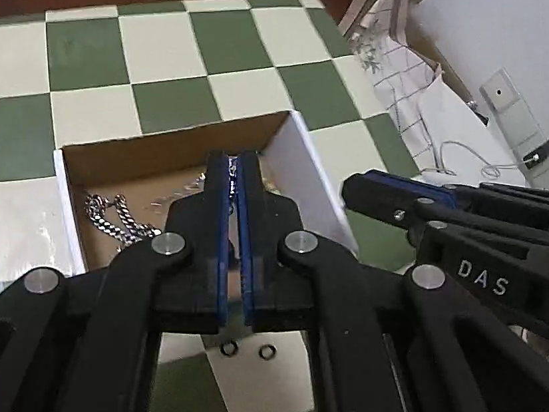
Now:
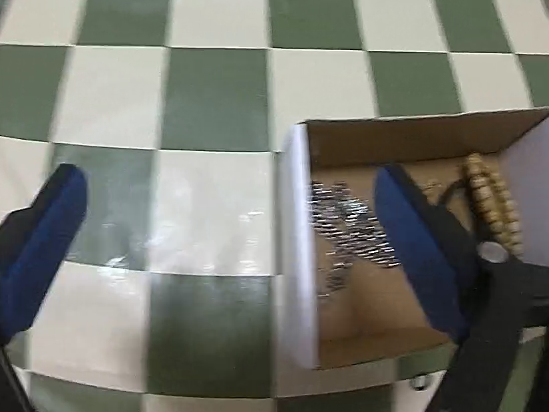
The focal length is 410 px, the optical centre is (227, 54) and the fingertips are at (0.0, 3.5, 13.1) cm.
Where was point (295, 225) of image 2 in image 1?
[66, 233]
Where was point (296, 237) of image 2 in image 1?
[68, 243]
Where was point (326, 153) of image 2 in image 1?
[98, 170]
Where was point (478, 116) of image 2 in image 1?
[213, 126]
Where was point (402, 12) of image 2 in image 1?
[164, 47]
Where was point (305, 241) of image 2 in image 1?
[74, 246]
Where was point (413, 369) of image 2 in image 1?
[220, 339]
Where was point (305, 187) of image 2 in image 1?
[68, 201]
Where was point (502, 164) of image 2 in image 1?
[265, 158]
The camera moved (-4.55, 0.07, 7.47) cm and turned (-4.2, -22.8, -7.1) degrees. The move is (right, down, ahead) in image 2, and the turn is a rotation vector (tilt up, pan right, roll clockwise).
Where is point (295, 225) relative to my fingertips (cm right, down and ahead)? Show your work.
Match in image 1: (66, 233)
Lens distortion: too large to triangulate
Depth ≈ 17.5 cm
Right of the camera ≈ 3.1 cm
Down from the camera ≈ 7.9 cm
From the fingertips = (right, down, depth) - fingertips = (3.1, 7.9, 17.5) - (0.0, 3.5, 13.1) = (3.1, 4.4, 4.4) cm
Would the fingertips close on that exact spot? no
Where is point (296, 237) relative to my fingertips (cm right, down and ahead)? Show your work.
Match in image 1: (68, 243)
Lens distortion: too large to triangulate
Depth ≈ 17.1 cm
Right of the camera ≈ 3.1 cm
Down from the camera ≈ 8.3 cm
From the fingertips = (right, down, depth) - fingertips = (3.1, 8.3, 17.1) - (0.0, 3.5, 13.1) = (3.1, 4.8, 4.0) cm
Would the fingertips close on that exact spot? no
